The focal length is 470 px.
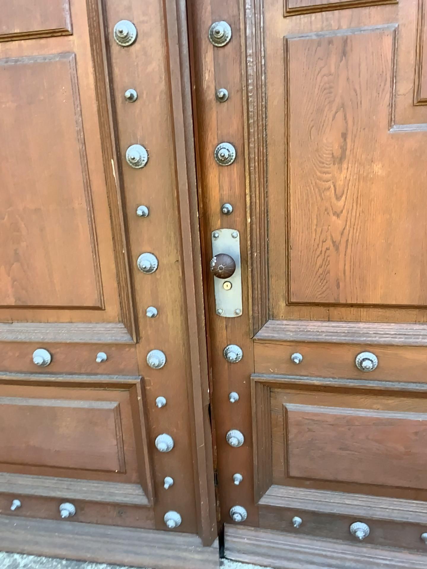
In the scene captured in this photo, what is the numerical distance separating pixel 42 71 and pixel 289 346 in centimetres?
105

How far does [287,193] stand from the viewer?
133 cm

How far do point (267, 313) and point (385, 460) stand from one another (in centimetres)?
58

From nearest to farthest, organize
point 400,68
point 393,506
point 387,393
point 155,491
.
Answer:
1. point 400,68
2. point 387,393
3. point 393,506
4. point 155,491

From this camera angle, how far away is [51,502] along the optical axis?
5.56 ft

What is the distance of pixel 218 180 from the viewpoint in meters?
1.36

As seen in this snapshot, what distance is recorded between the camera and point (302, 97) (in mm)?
1248

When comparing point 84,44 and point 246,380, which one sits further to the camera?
point 246,380

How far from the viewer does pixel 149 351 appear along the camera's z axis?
1.47 metres

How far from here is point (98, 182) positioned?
1.35 meters

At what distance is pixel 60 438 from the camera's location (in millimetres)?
1622

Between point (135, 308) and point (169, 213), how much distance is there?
1.05ft

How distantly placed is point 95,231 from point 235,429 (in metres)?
0.78

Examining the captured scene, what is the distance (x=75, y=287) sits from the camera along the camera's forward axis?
1461 mm

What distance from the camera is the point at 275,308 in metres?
1.43

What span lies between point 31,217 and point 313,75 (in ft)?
2.95

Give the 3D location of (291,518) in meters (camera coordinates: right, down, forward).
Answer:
(0.26, 0.81, 1.59)

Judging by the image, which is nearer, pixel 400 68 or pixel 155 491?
pixel 400 68

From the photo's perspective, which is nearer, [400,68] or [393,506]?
[400,68]

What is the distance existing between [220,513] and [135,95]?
138 centimetres

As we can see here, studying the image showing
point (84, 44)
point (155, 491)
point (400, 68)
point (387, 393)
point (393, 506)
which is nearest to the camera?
point (400, 68)

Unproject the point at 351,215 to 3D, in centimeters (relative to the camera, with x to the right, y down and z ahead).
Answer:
(38, -17, 130)

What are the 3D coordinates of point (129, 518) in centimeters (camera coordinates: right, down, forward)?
(-29, 83, 165)
